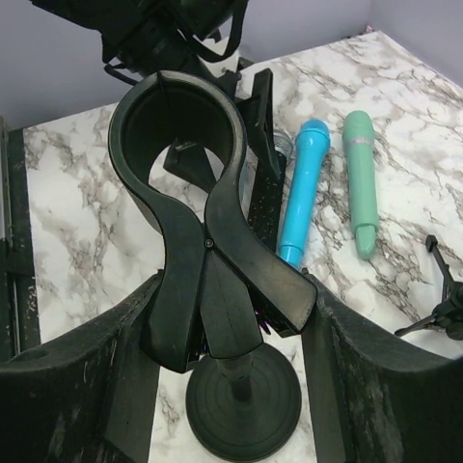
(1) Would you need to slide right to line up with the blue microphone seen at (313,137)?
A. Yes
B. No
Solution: A. Yes
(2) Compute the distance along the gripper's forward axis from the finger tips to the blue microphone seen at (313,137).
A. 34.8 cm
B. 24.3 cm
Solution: A. 34.8 cm
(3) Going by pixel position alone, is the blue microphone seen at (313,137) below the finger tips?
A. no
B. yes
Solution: A. no
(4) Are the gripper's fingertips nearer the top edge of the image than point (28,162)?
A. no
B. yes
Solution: A. no
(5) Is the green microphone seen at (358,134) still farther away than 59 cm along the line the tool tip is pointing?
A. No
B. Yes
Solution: A. No
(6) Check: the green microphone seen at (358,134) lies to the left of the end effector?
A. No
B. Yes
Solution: A. No
